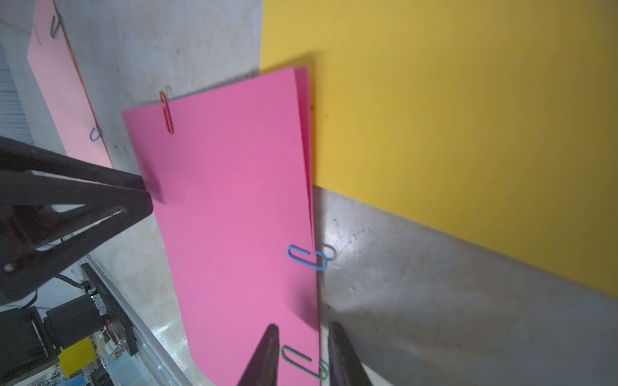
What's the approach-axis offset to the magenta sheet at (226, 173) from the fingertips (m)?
0.041 meters
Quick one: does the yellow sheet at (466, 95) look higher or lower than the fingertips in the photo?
Higher
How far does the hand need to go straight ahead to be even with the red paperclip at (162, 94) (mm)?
70 millimeters
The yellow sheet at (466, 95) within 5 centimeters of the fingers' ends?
Nope
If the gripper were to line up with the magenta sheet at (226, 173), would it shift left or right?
Left
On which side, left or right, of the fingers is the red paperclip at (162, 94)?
Left
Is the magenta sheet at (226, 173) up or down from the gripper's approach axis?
Up
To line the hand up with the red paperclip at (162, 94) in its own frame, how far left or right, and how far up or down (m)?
0.081 meters left / 0.086 meters up
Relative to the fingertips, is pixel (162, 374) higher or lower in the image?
Lower
